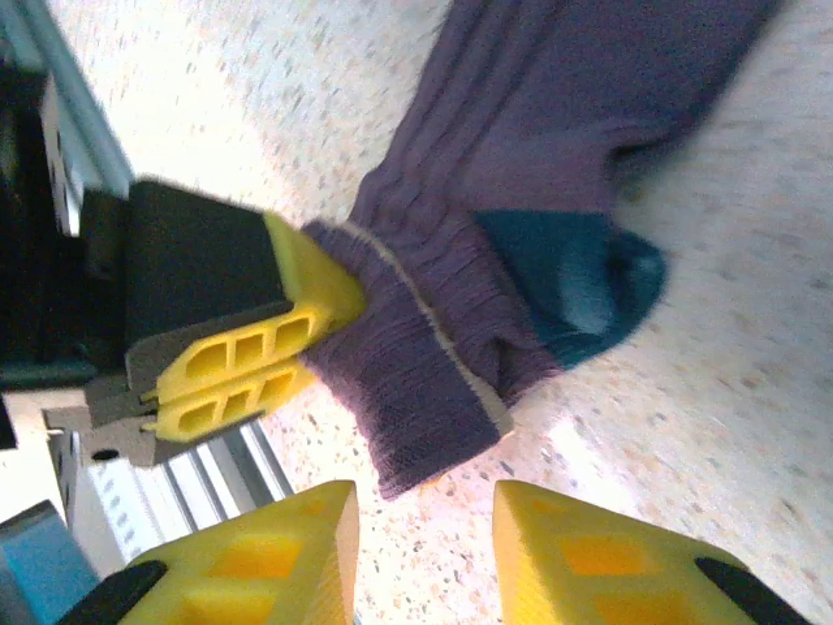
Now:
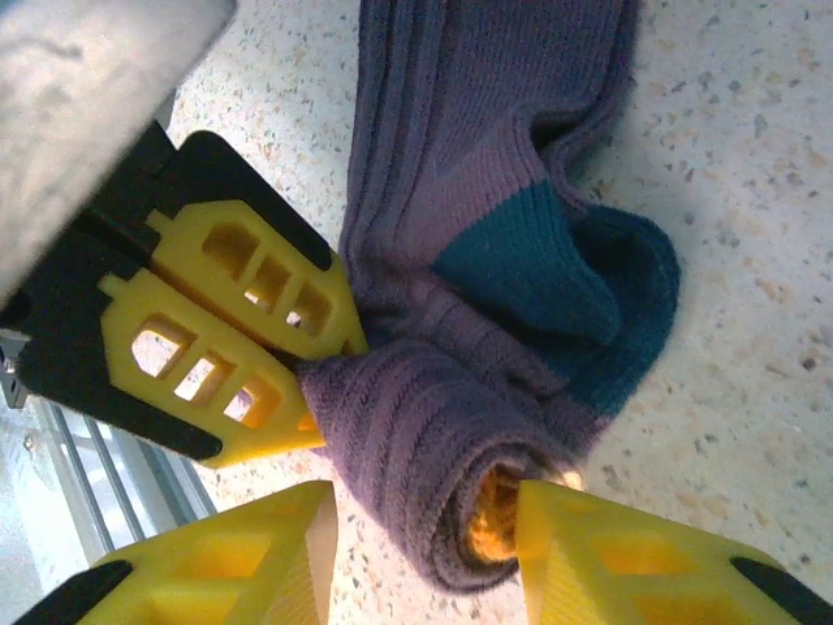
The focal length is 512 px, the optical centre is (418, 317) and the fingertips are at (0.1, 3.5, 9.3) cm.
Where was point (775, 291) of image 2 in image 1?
[744, 323]
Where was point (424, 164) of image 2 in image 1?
[492, 125]
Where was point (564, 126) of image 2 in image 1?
[635, 148]
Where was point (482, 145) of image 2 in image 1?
[551, 142]
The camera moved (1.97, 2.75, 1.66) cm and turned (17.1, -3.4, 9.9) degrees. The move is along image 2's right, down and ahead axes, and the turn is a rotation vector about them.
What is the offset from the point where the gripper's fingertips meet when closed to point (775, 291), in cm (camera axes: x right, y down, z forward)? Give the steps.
Same point in image 1: (744, 323)
Lens distortion: small
With the camera's turn undone = (744, 323) rotated by (-17.1, 3.4, -9.9) degrees = (810, 419)
Shift in y = 419 - 291 = 128 px
Pixels from centre = 419 - 317 = 102 px
Depth = (focal length * move down - pixels from centre * move ahead) / shift = (512 * 2.75 - 102 * 1.66) / 128 = (1408 - 169.32) / 128 = 1238.68 / 128 = 9.7 cm
Right of the camera = (x - centre x) * depth / focal length = (775 - 418) * 9.7 / 512 = 6.8 cm
Down from the camera = (y - centre y) * depth / focal length = (291 - 317) * 9.7 / 512 = -0.5 cm
Offset = (right, down, depth) - fingertips = (6.8, -0.5, 9.7) - (0.1, 3.5, 9.3) = (6.7, -4.0, 0.4) cm
Would the fingertips close on that exact spot? no
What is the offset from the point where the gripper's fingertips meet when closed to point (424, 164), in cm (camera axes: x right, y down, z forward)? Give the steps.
Same point in image 1: (492, 125)
Lens distortion: small
With the camera's turn undone = (492, 125) rotated by (-17.1, 3.4, -9.9) degrees = (498, 273)
Shift in y = 273 - 164 = 109 px
Pixels from centre = 273 - 317 = -44 px
Depth = (focal length * move down - pixels from centre * move ahead) / shift = (512 * 2.75 - (-44) * 1.66) / 109 = (1408 - (-73.04)) / 109 = 1481.04 / 109 = 13.6 cm
Right of the camera = (x - centre x) * depth / focal length = (424 - 418) * 13.6 / 512 = 0.2 cm
Down from the camera = (y - centre y) * depth / focal length = (164 - 317) * 13.6 / 512 = -4.1 cm
Offset = (right, down, depth) - fingertips = (0.2, -4.1, 13.6) - (0.1, 3.5, 9.3) = (0.1, -7.6, 4.3) cm
Would the fingertips close on that exact spot? no
